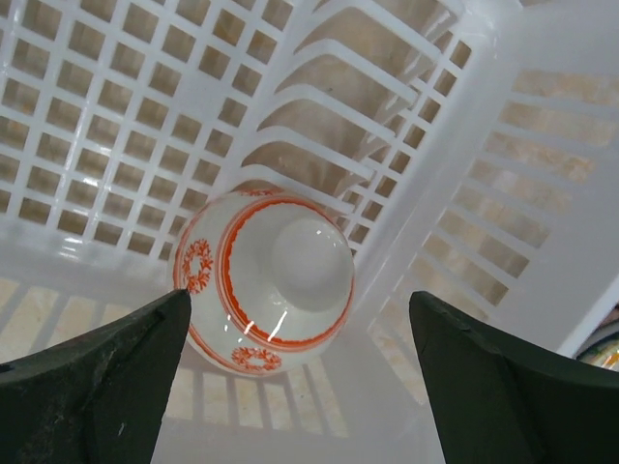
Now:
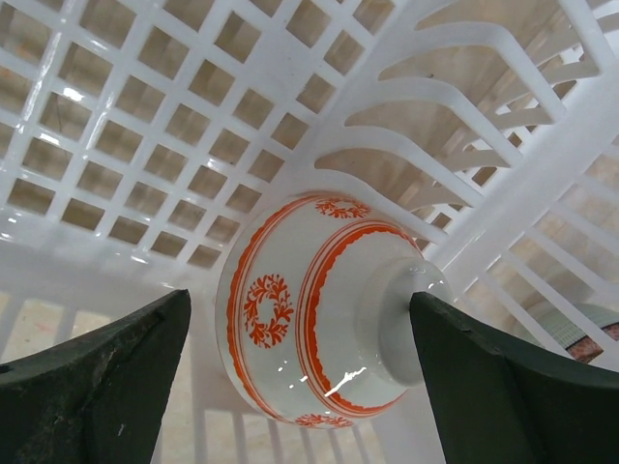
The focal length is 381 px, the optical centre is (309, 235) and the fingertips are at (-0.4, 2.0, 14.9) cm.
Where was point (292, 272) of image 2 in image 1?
[213, 234]
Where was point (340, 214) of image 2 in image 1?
[255, 193]
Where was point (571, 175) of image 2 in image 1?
[472, 151]
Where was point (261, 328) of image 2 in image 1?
[193, 279]
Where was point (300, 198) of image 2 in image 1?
[232, 191]
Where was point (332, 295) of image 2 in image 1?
[241, 247]
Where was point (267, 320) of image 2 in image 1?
[196, 272]
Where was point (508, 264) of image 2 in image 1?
[439, 238]
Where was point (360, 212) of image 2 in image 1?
[272, 192]
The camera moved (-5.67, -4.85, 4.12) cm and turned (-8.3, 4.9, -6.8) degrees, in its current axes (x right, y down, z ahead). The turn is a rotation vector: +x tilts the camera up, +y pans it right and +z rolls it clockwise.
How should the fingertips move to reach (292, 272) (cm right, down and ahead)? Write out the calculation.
Same point in image 1: (213, 234)
Lens distortion: small
With the camera's turn undone = (213, 234) rotated by (8.3, -4.9, 6.8) degrees = (180, 164)
Shift in x = 180 − 292 = -112 px
Pixels from centre = 180 − 309 = -129 px
Depth = (focal length × move right − pixels from centre × move ahead) / shift = (381 × (-5.67) − (-129) × 4.12) / (-112) = (-2160.27 − (-531.48)) / (-112) = -1628.79 / (-112) = 14.5 cm
Right of the camera = (x − centre x) × depth / focal length = (292 − 309) × 14.5 / 381 = -0.6 cm
Down from the camera = (y − centre y) × depth / focal length = (272 − 235) × 14.5 / 381 = 1.4 cm
Offset = (right, down, depth) − fingertips = (-0.6, 1.4, 14.5) − (-0.4, 2.0, 14.9) = (-0.2, -0.6, -0.4) cm
Between the fingers? yes
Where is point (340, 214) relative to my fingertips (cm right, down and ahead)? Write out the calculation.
Same point in image 1: (255, 193)
Lens distortion: small
With the camera's turn undone = (255, 193) rotated by (8.3, -4.9, 6.8) degrees = (228, 126)
Shift in x = 228 − 340 = -112 px
Pixels from centre = 228 − 309 = -81 px
Depth = (focal length × move right − pixels from centre × move ahead) / shift = (381 × (-5.67) − (-81) × 4.12) / (-112) = (-2160.27 − (-333.72)) / (-112) = -1826.55 / (-112) = 16.3 cm
Right of the camera = (x − centre x) × depth / focal length = (340 − 309) × 16.3 / 381 = 1.3 cm
Down from the camera = (y − centre y) × depth / focal length = (214 − 235) × 16.3 / 381 = -0.9 cm
Offset = (right, down, depth) − fingertips = (1.3, -0.9, 16.3) − (-0.4, 2.0, 14.9) = (1.7, -2.9, 1.4) cm
Between the fingers? no
